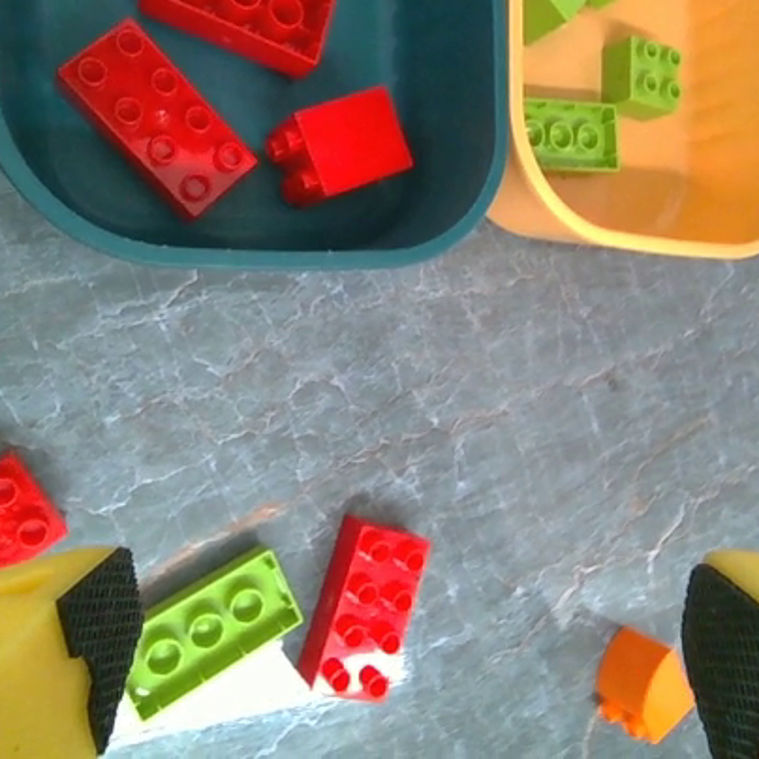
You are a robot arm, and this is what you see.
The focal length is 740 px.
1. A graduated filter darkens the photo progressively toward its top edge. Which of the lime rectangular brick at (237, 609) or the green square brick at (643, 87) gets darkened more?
the green square brick
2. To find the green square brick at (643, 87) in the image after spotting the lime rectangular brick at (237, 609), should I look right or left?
right
